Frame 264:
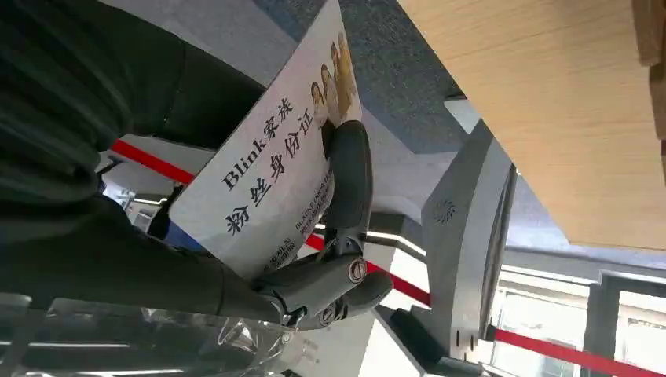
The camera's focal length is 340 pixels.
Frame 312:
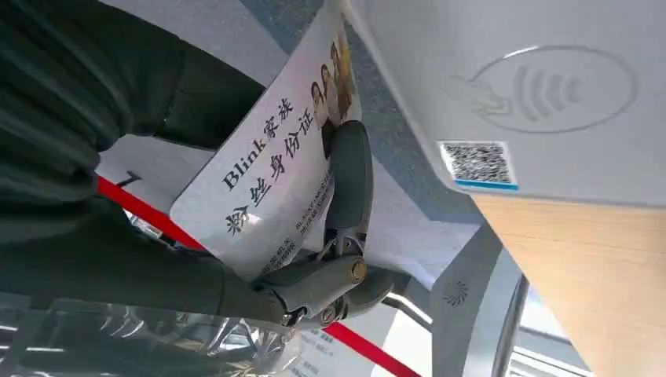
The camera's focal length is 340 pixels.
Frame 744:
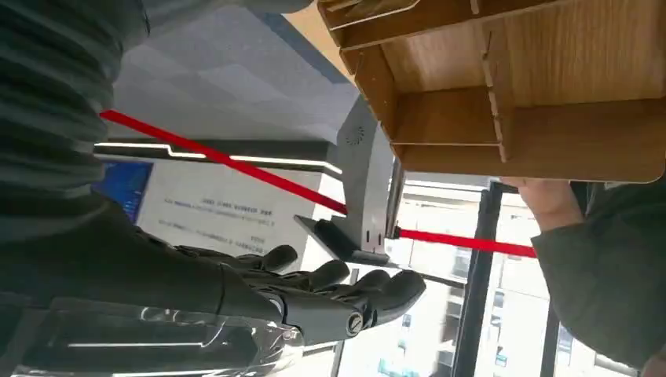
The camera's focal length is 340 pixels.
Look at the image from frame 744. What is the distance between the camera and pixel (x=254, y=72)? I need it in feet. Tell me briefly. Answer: Somewhere near 7.5 ft.
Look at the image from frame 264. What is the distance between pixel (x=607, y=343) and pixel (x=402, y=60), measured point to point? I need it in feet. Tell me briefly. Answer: Around 9.5 ft, point to point.
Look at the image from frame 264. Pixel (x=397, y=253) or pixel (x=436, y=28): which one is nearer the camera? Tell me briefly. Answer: Should be pixel (x=436, y=28).
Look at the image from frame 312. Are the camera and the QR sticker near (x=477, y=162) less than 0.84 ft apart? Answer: yes
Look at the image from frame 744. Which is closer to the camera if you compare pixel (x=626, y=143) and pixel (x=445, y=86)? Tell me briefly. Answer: Pixel (x=626, y=143), it seems.
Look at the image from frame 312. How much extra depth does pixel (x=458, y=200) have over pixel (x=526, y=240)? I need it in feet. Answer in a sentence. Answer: Pixel (x=458, y=200) is 4.8 ft farther back.
